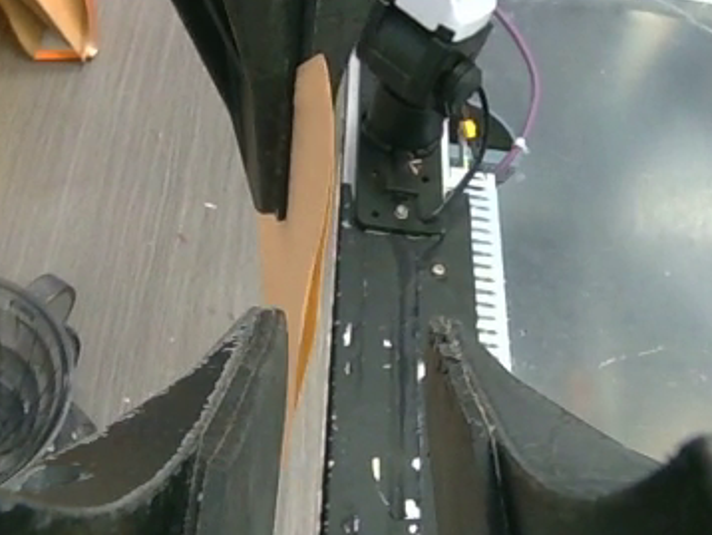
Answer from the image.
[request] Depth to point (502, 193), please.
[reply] 0.644 m
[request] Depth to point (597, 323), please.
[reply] 0.598 m
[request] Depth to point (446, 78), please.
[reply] 0.535 m
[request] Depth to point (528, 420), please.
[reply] 0.091 m
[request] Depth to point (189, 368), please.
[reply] 0.521 m
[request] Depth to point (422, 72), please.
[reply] 0.528 m
